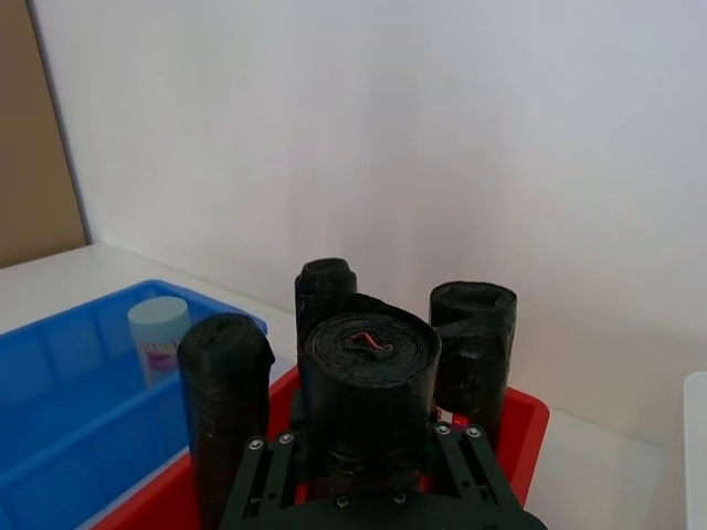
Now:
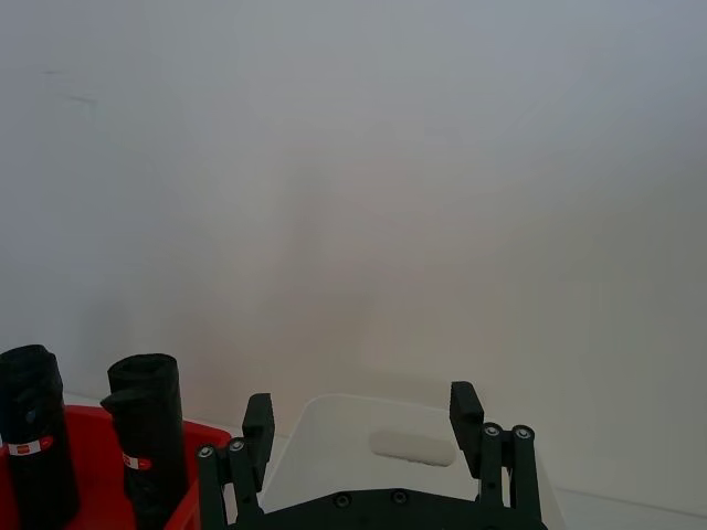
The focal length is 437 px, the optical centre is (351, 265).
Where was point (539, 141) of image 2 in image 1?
out of view
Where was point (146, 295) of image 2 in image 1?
[422, 223]
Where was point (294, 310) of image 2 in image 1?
[633, 251]
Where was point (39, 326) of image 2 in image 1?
[303, 253]
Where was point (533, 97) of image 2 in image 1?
out of view
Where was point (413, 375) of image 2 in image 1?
out of view
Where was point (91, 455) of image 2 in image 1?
hidden
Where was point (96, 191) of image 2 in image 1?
[379, 97]
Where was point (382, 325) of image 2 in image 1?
out of view
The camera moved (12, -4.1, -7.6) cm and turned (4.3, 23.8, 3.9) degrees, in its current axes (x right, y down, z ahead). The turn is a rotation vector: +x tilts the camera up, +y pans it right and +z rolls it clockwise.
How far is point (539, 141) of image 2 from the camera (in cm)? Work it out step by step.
Same point in image 1: out of view, so can't triangulate
Depth ≈ 36.1 cm
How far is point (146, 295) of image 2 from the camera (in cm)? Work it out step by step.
Same point in image 1: (422, 223)
Lens distortion: small
Corrected for the turn = (422, 223) rotated by (-4.3, -23.8, -3.9) degrees = (236, 257)
Disparity in x = 236 - 146 = 90 px
Pixels from centre = 236 - 351 = -115 px
Depth = (focal length * move right - pixels from centre * move ahead) / disparity = (437 * 12 - (-115) * (-7.6)) / 90 = (5244 - 874) / 90 = 4370 / 90 = 48.6 cm
